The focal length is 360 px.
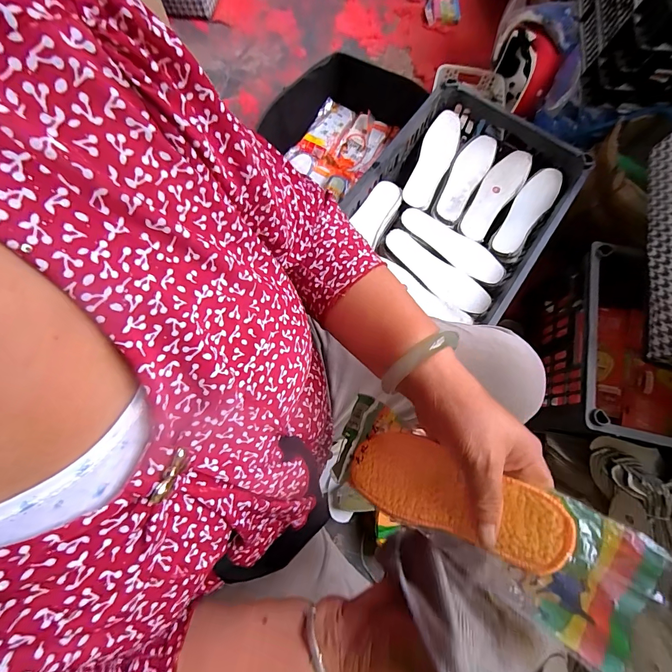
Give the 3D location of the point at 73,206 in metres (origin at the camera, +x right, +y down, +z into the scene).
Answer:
(-0.110, -0.054, 0.150)

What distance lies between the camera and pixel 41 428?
0.151 meters

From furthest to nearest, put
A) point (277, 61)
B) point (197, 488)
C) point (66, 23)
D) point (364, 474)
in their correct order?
point (277, 61) → point (364, 474) → point (197, 488) → point (66, 23)

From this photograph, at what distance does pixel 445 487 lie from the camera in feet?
0.901

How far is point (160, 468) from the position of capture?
7.19 inches

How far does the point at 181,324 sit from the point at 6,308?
0.068 m

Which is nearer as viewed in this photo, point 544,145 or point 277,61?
point 544,145

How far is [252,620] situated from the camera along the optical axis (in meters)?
0.273

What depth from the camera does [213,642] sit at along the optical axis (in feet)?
0.863

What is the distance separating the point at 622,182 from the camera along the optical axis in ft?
2.272

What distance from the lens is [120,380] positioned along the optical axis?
0.177 metres

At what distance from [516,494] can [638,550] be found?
66 mm

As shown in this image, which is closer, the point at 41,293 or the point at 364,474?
the point at 41,293

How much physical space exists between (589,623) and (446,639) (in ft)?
0.300

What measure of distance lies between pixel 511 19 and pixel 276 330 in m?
1.189

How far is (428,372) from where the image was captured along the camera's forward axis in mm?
266

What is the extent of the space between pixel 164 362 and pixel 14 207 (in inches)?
3.47

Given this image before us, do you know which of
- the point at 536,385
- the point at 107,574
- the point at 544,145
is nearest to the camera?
the point at 107,574

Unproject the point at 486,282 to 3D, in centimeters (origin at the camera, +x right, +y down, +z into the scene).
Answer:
(28.6, -10.1, 68.0)

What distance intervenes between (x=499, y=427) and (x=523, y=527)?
6.7cm

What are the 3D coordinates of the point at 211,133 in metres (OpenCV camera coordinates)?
(-0.073, -0.119, 0.210)

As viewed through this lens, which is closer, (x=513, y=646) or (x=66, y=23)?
(x=66, y=23)

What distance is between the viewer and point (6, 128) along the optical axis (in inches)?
5.19
